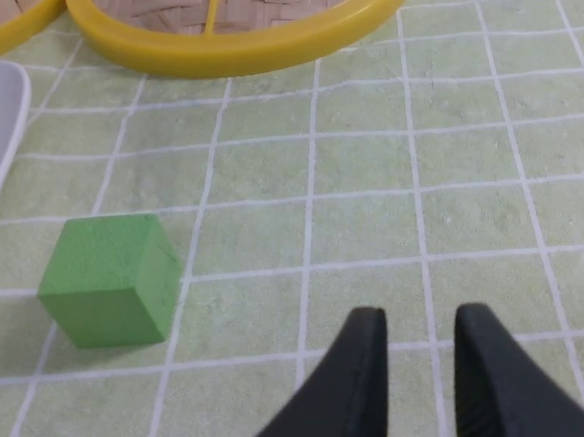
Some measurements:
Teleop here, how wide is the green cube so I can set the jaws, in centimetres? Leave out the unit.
5.1

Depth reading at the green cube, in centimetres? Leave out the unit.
23.2

